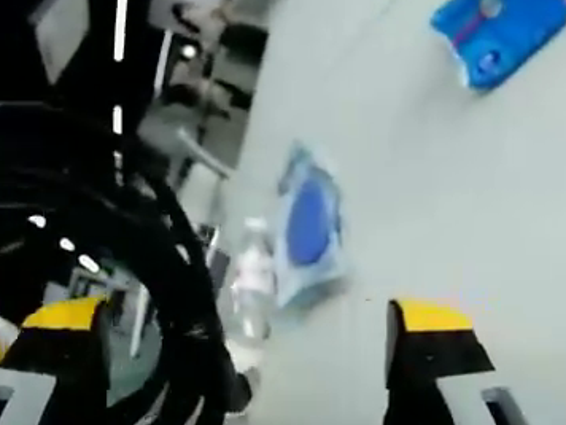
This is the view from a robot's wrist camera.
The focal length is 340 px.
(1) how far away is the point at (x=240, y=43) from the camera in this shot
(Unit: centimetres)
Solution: About 321.1cm.
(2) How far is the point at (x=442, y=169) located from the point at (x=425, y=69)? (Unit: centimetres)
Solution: Straight line: 10.0cm.
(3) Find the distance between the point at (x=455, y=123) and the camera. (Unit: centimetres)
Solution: The camera is 21.4cm from the point at (x=455, y=123).
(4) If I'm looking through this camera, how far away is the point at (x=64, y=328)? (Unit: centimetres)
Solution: Close to 7.9cm.
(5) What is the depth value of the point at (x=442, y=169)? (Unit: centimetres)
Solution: Maybe 21.9cm.
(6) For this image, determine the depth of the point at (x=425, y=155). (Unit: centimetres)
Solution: Approximately 24.0cm.
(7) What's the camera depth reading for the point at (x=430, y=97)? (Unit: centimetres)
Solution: Around 24.5cm.
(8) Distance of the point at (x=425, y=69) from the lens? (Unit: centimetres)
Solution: It's 25.6cm away.
